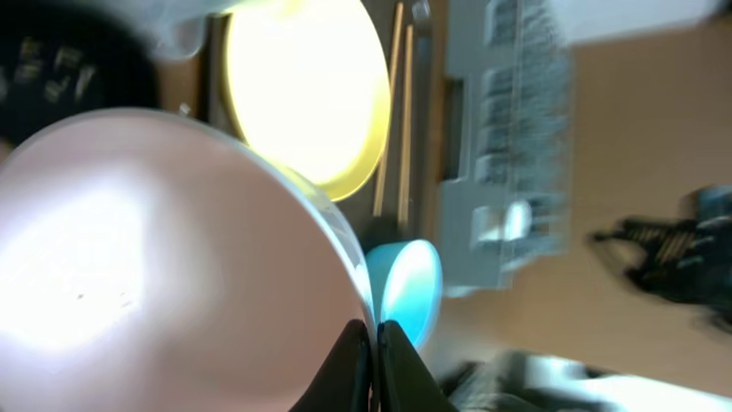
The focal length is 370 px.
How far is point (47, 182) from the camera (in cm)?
10.3
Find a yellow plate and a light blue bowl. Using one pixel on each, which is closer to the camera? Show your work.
Yellow plate: at (305, 76), depth ≈ 30.1 cm
Light blue bowl: at (390, 261), depth ≈ 35.5 cm
Depths: 30.1 < 35.5
Closer to the camera: yellow plate
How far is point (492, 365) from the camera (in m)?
0.848
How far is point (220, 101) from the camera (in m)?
0.237
